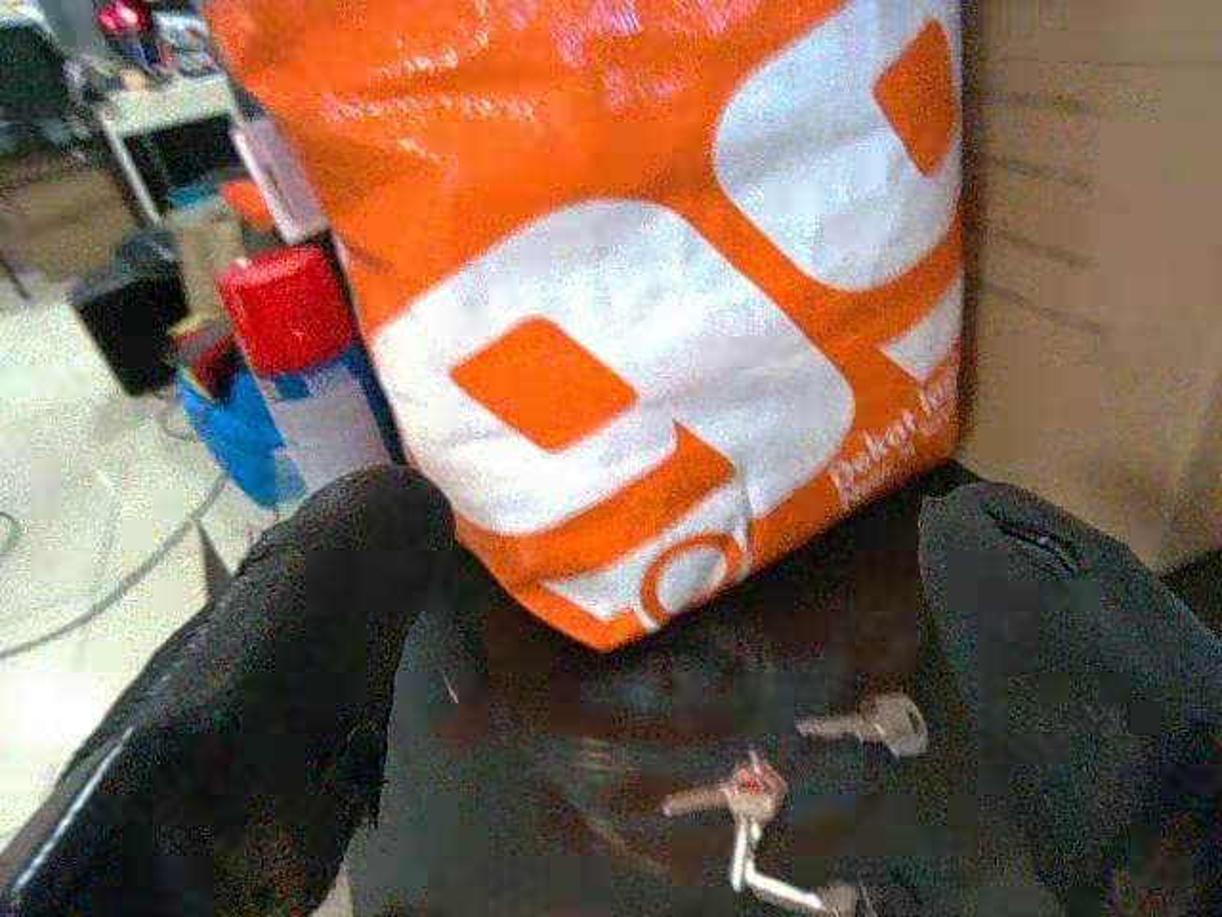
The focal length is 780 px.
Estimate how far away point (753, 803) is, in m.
0.30
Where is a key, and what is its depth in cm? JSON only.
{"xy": [888, 721], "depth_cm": 32.0}
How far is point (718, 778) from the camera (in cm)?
31.6
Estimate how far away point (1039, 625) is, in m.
0.07
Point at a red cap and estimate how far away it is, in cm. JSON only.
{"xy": [281, 295], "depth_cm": 38.1}
